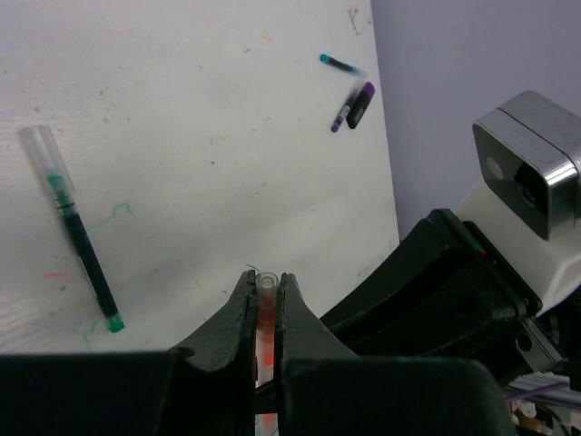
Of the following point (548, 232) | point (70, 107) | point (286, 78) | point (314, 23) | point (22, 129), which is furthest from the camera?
point (314, 23)

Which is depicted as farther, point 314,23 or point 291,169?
point 314,23

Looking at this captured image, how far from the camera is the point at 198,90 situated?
315 mm

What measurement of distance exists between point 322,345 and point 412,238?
0.100 metres

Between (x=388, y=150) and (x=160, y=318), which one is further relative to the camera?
(x=388, y=150)

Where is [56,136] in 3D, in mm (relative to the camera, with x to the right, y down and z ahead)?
(-151, -53, 221)

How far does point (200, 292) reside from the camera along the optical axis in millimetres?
312

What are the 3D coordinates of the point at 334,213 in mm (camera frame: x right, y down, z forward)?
(55, -10, 514)

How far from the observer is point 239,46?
359 millimetres

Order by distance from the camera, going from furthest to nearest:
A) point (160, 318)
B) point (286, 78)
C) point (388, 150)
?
1. point (388, 150)
2. point (286, 78)
3. point (160, 318)

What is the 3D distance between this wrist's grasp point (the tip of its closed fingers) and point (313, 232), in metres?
0.321

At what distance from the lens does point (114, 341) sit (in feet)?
0.813

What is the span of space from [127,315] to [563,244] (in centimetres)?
26.3

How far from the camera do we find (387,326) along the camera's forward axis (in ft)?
0.525

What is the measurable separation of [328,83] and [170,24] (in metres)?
0.265

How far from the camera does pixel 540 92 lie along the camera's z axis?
586 mm

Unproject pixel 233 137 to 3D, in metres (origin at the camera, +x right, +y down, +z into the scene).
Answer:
(-0.062, -0.082, 0.350)

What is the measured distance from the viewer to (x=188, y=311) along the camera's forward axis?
0.300m

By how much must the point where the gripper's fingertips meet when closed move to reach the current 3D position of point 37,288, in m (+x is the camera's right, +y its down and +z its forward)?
(-0.148, 0.016, 0.063)

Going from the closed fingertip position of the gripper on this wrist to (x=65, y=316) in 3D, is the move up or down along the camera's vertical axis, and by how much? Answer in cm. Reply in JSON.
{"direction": "down", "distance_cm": 3.7}

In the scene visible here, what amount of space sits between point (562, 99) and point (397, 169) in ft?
0.974

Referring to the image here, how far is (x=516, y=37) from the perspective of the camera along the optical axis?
0.584 metres

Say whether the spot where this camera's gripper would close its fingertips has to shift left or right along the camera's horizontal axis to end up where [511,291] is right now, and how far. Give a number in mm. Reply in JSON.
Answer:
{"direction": "right", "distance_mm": 92}

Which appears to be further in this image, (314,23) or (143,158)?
(314,23)

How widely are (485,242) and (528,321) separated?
3.7 centimetres

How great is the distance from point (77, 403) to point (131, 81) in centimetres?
28.2

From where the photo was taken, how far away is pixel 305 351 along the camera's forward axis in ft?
0.244
